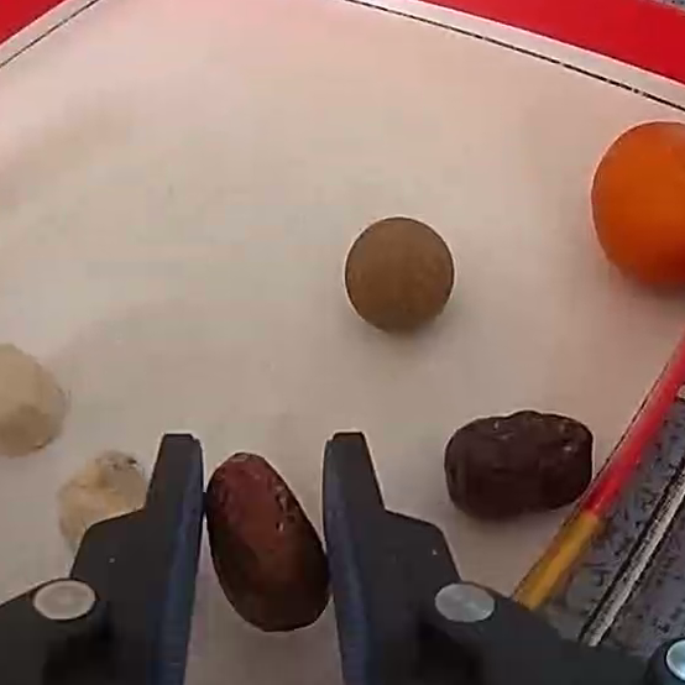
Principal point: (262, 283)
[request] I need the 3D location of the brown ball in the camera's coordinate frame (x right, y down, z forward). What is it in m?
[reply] (0.027, 0.001, 0.142)
